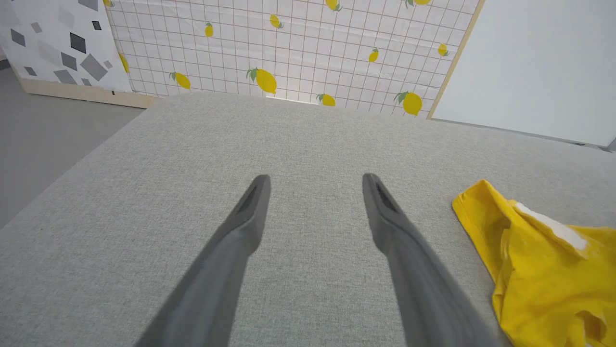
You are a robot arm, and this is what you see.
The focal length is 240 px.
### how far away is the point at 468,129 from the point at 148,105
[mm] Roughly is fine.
Approximately 1173 millimeters.

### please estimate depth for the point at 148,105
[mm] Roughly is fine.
Approximately 1015 millimeters.

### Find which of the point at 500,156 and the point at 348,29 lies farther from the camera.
The point at 348,29.

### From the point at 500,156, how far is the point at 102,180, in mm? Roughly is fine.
Approximately 537 millimeters.

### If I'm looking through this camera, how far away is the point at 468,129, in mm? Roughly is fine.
Approximately 442 millimeters.

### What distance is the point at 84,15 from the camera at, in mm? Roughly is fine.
Approximately 782 millimeters.

